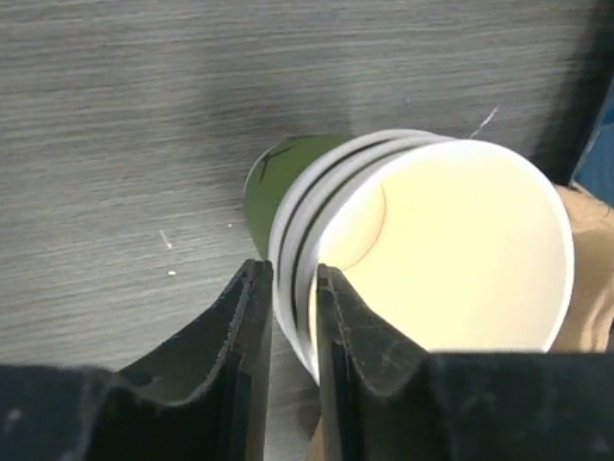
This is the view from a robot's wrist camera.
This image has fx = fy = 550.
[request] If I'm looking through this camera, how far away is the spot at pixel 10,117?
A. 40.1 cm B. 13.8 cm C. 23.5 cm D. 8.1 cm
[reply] C. 23.5 cm
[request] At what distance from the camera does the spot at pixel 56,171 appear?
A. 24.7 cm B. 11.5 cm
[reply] A. 24.7 cm
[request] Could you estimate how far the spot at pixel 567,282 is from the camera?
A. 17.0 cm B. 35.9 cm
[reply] A. 17.0 cm
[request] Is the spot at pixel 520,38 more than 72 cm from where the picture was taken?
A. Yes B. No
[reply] B. No
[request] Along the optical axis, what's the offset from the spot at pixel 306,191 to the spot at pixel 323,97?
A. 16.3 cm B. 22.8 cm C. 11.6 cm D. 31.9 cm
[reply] C. 11.6 cm
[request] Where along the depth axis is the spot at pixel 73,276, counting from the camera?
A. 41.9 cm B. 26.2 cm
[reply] B. 26.2 cm
